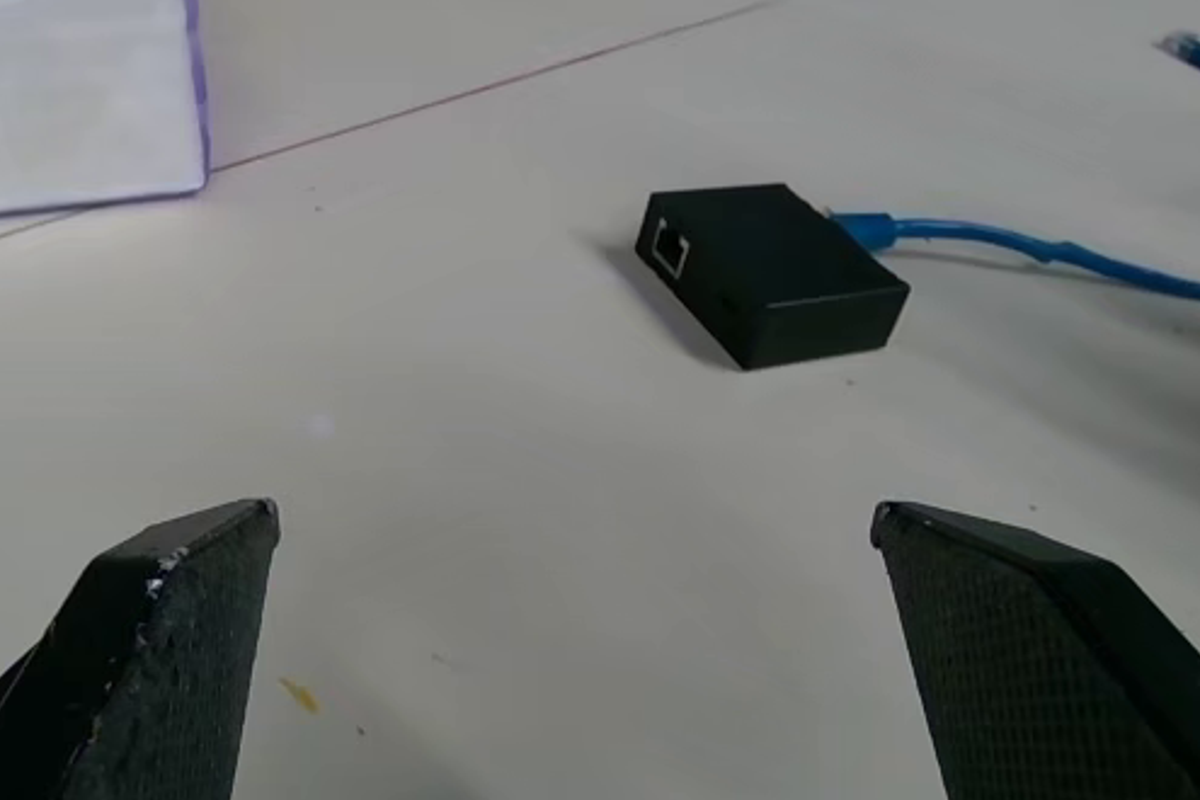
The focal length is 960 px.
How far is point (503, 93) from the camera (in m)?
0.329
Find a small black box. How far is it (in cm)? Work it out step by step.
Location: (767, 272)
Opposite edges: (672, 191), (852, 350)
Size in pixels = sqrt((852 - 672)**2 + (350 - 191)**2) = 240 px
Real size ~ 6.3 cm
Depth = focal length * real size / size in pixels = 960 * 6.3 / 240 = 25.2 cm
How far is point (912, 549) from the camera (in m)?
0.096
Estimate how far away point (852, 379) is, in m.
0.234
